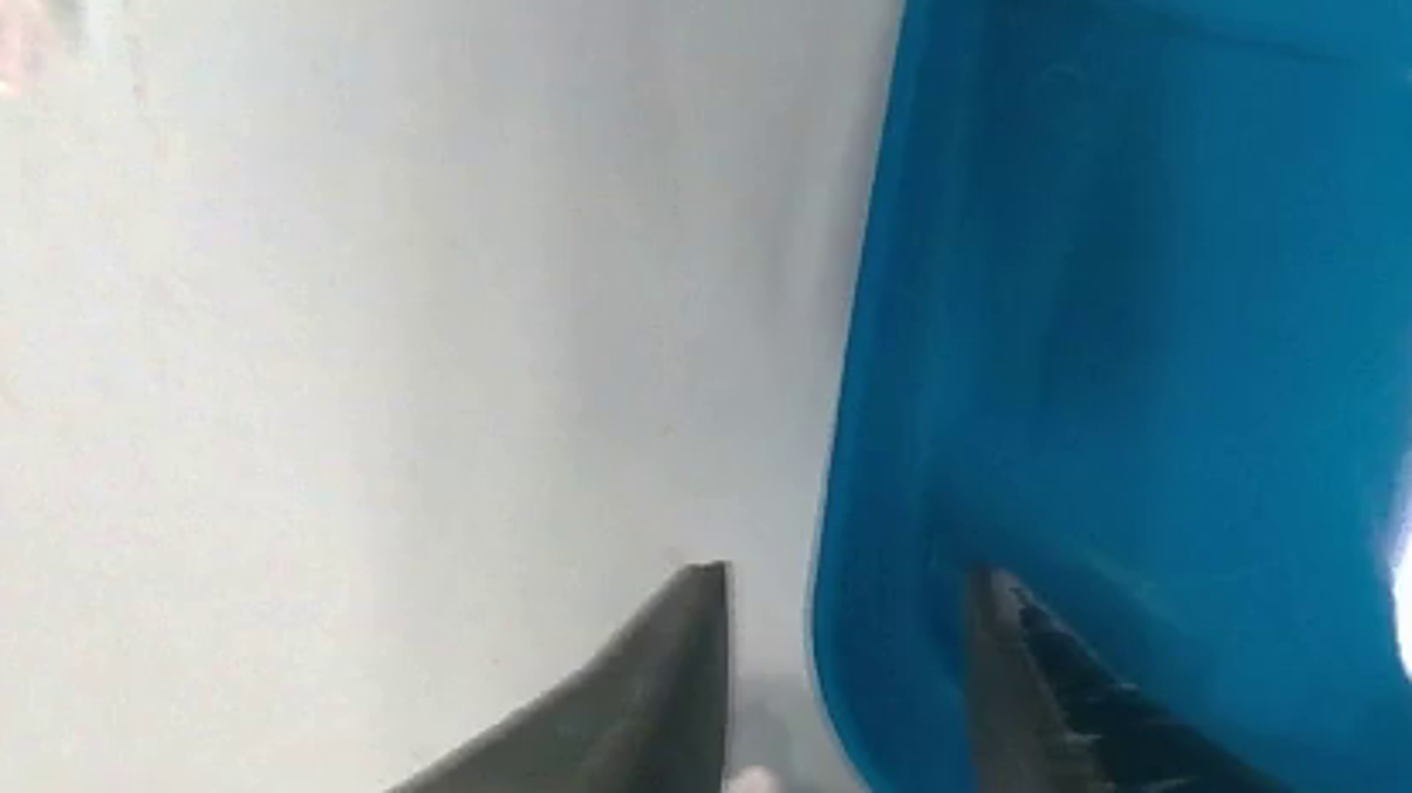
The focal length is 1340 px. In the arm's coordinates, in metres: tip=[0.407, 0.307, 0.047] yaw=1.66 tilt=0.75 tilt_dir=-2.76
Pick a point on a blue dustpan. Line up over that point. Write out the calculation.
Blue dustpan: pixel (1406, 326)
Going straight down, the gripper lands at: (871, 570)
Error right in the image ≈ 0.060 m
Error up in the image ≈ 0.030 m
Image right, in the arm's axes = (cos(yaw), sin(yaw)) = (cos(1.66), sin(1.66)) = (-0.089, 0.996)
Image up, in the arm's axes = (-sin(yaw), cos(yaw)) = (-0.996, -0.089)
Move = error right × image right + error up × image up = 0.060 × (-0.089, 0.996) + 0.030 × (-0.996, -0.089) = (-0.035, 0.057) m
Goal = tip + move = (0.407, 0.307) + (-0.035, 0.057) = (0.372, 0.364) m
Distance to move = √((-0.035)² + 0.057²) = 0.067 m
Lined up before the move (within 0.02 m)? 0.067 ≥ 0.02, so no
